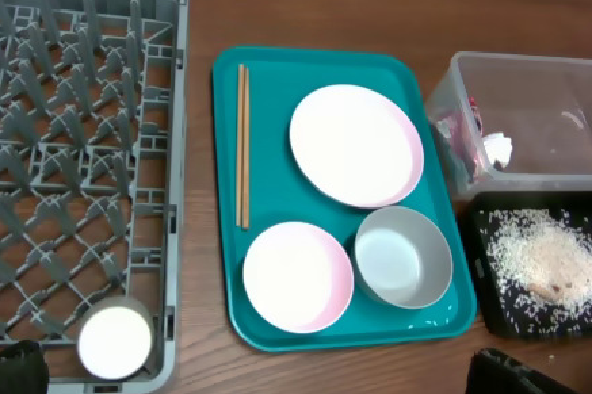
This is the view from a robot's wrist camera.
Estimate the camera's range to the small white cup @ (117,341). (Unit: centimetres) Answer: roughly 34.7 centimetres
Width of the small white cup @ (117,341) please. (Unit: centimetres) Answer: roughly 5.8 centimetres
